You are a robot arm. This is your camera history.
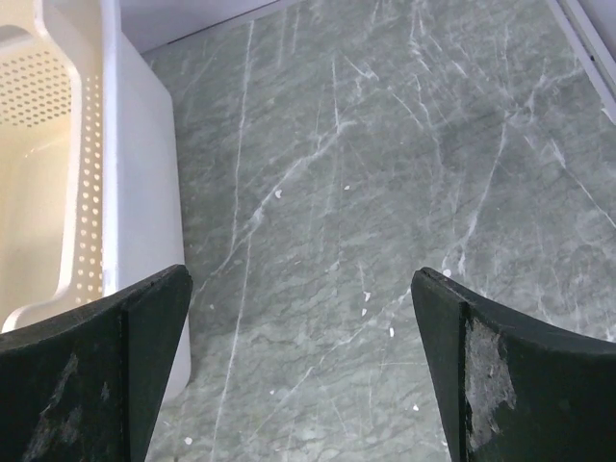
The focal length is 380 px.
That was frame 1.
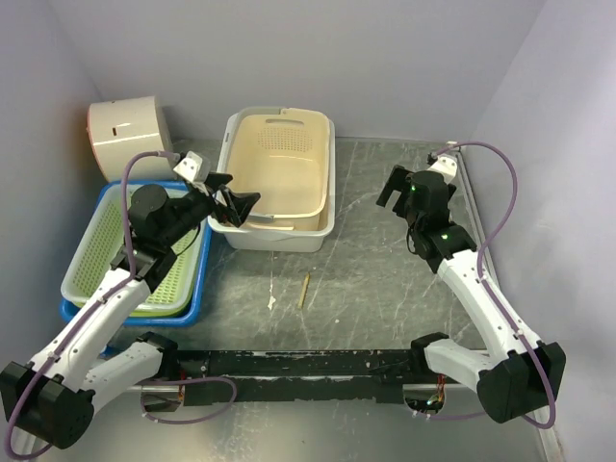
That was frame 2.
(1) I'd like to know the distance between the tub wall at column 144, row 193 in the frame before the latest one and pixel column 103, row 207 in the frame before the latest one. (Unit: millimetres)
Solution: 62 mm
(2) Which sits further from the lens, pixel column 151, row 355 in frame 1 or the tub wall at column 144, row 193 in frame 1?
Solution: the tub wall at column 144, row 193 in frame 1
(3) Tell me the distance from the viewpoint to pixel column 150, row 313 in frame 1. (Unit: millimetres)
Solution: 111 mm
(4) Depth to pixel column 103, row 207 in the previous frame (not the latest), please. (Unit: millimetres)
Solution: 287 mm
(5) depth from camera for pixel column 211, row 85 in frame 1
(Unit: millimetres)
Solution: 484 mm
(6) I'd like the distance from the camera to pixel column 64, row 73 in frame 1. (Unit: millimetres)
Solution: 414 mm
